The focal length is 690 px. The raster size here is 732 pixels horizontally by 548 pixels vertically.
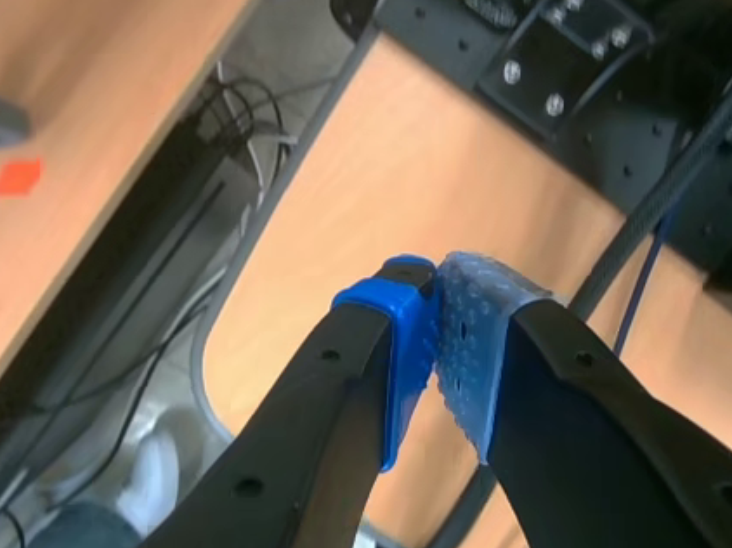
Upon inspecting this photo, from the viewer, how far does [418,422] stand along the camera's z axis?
1.358ft

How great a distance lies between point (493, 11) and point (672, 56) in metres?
0.105

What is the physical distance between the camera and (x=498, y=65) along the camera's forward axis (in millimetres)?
372

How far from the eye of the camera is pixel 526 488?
3.95 inches

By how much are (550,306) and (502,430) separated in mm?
21

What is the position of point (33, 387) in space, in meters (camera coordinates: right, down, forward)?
(-0.265, 0.091, 0.546)

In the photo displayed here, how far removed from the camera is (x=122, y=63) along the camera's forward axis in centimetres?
38.9

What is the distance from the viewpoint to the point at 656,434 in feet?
0.243

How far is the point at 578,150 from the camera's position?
1.286 ft

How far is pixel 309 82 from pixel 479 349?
0.921 metres

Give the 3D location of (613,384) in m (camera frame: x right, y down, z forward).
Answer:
(0.030, 0.013, 0.083)

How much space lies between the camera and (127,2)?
38.7 cm

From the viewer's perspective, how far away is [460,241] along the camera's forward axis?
403 mm

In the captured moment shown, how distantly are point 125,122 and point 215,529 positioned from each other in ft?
1.213

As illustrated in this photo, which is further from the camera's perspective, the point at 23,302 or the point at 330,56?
the point at 330,56

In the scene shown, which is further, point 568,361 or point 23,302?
point 23,302

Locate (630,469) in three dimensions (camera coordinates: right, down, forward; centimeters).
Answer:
(2.9, 2.1, 7.4)

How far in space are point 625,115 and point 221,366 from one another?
0.900ft

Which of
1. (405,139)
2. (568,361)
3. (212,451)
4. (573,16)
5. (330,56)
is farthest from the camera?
(212,451)

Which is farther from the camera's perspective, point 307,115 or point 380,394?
point 307,115

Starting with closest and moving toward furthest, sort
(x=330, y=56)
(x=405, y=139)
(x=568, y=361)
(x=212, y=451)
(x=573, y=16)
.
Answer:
1. (x=568, y=361)
2. (x=573, y=16)
3. (x=405, y=139)
4. (x=330, y=56)
5. (x=212, y=451)

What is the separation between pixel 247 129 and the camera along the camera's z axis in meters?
0.888

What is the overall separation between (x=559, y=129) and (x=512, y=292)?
29.9 centimetres
